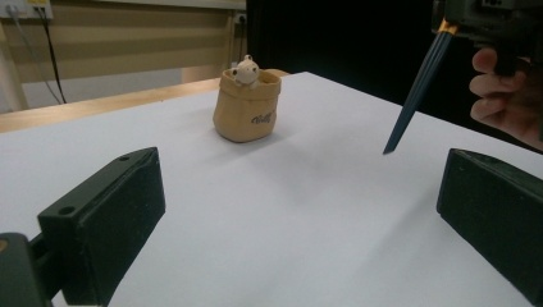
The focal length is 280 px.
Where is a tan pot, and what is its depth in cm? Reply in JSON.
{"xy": [246, 109], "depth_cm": 33.5}
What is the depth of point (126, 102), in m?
0.453
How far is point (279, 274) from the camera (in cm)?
20.6
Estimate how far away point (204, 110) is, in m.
0.426
